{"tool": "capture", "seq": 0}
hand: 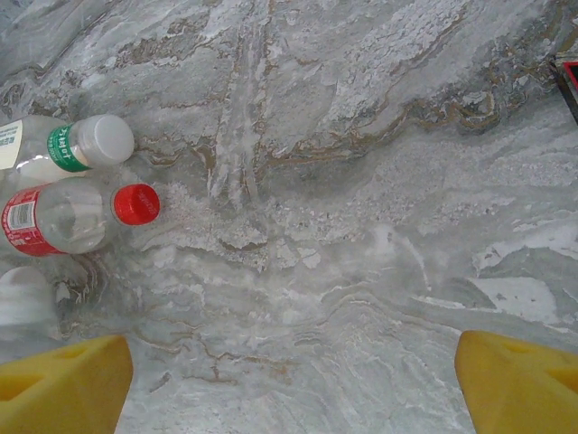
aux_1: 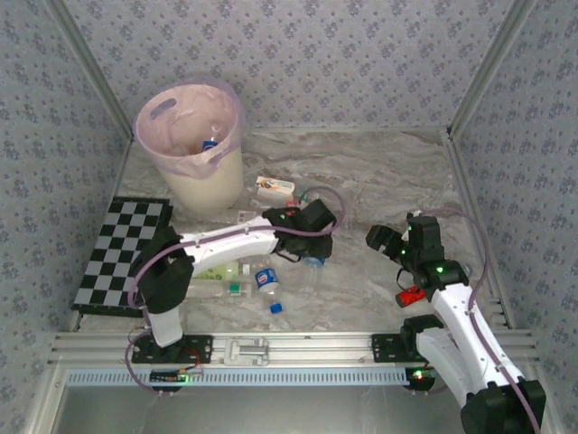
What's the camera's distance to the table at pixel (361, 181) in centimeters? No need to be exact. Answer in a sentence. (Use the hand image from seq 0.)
Relative to the camera, the table at pixel (361, 181) sits at a depth of 21 centimetres.
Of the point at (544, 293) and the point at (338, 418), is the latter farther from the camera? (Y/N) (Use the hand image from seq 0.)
Y
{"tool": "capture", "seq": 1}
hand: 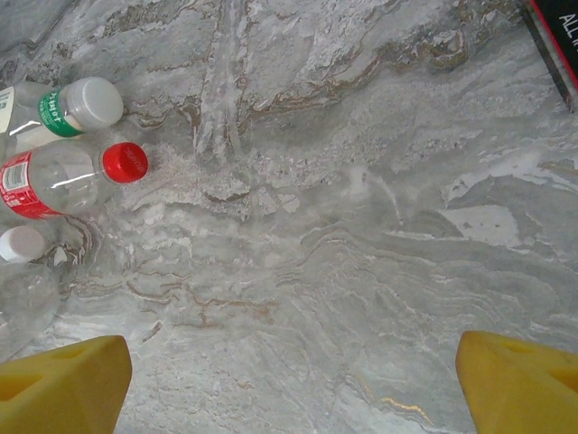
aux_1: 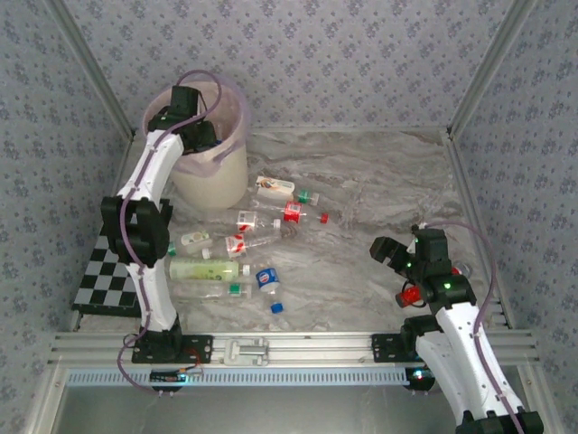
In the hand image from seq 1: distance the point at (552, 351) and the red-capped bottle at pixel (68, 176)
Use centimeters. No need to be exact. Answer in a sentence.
The direct distance between the point at (552, 351) and the red-capped bottle at pixel (68, 176) works out to 31 centimetres.
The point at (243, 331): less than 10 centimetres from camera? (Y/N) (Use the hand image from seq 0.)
N
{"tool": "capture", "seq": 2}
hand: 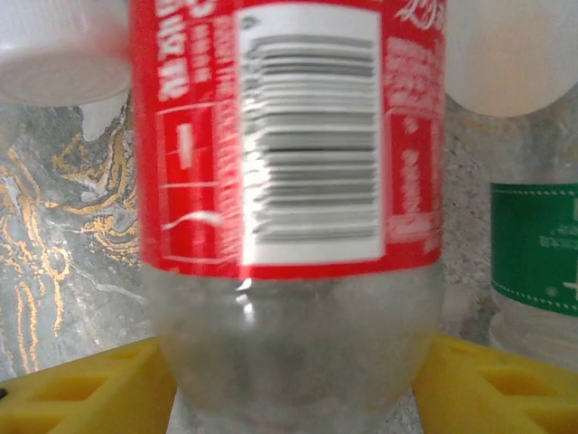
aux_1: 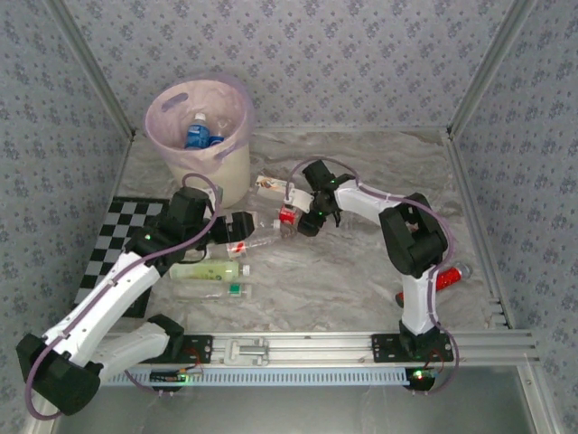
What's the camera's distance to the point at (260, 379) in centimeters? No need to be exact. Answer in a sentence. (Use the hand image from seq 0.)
The point at (260, 379) has a depth from the camera of 22 centimetres.
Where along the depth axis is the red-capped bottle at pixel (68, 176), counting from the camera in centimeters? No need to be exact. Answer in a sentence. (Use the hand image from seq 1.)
Seen from the camera, the red-capped bottle at pixel (68, 176) lies at a depth of 27 centimetres.
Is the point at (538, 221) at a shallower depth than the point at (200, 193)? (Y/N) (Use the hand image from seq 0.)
Y
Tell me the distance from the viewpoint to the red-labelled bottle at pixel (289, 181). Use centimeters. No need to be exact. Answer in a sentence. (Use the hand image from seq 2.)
The z-distance from the camera to the red-labelled bottle at pixel (289, 181) is 6 centimetres.
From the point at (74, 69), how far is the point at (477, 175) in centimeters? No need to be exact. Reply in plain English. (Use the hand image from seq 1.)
Straight-line distance, the point at (74, 69) to the point at (477, 175): 41 centimetres.
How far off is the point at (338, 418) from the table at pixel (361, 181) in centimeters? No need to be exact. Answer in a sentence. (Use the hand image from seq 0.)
The vector from the table at pixel (361, 181) to the point at (338, 418) has a length of 13 centimetres.
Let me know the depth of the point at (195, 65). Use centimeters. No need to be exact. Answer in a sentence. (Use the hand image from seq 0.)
The point at (195, 65) lies at roughly 30 centimetres from the camera.
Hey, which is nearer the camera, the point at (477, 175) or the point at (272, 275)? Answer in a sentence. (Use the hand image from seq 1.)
Between the point at (477, 175) and the point at (272, 275), the one more in the foreground is the point at (477, 175).
